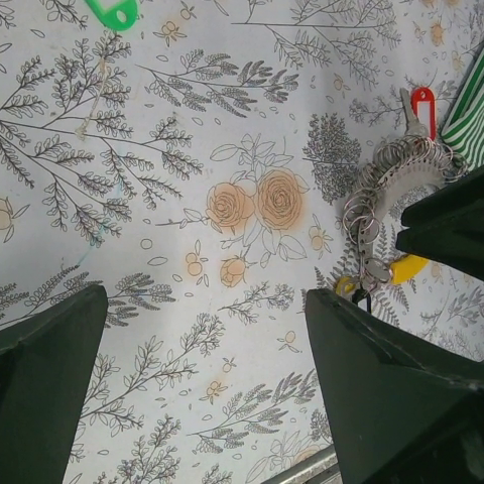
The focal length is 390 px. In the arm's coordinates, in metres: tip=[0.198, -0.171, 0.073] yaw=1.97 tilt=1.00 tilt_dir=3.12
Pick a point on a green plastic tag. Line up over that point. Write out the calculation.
Green plastic tag: pixel (118, 17)
Spot straight below the gripper: (139, 282)
Offset right in the picture ≈ -0.013 m
Offset up in the picture ≈ 0.131 m
Picture right, in the arm's axes = (cos(yaw), sin(yaw)) = (cos(1.97), sin(1.97)) = (-0.389, 0.921)
Picture up, in the arm's axes = (-sin(yaw), cos(yaw)) = (-0.921, -0.389)
Move = offset right × picture right + offset up × picture up = -0.013 × (-0.389, 0.921) + 0.131 × (-0.921, -0.389) = (-0.116, -0.063) m
Target = tip + move = (0.198, -0.171) + (-0.116, -0.063) = (0.082, -0.234) m
Distance to move = √((-0.116)² + (-0.063)²) = 0.132 m
Lined up already (within 0.02 m)? 0.132 ≥ 0.02, so no
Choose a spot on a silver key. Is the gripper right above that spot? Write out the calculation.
Silver key: pixel (416, 128)
Spot straight below the gripper: (139, 282)
Offset right in the picture ≈ 0.245 m
Offset up in the picture ≈ 0.119 m
Picture right, in the arm's axes = (cos(yaw), sin(yaw)) = (cos(1.97), sin(1.97)) = (-0.389, 0.921)
Picture up, in the arm's axes = (-sin(yaw), cos(yaw)) = (-0.921, -0.389)
Move = offset right × picture right + offset up × picture up = 0.245 × (-0.389, 0.921) + 0.119 × (-0.921, -0.389) = (-0.205, 0.179) m
Target = tip + move = (0.198, -0.171) + (-0.205, 0.179) = (-0.007, 0.008) m
Distance to move = √((-0.205)² + 0.179²) = 0.272 m
Lined up (within 0.02 m)? 0.272 ≥ 0.02, so no
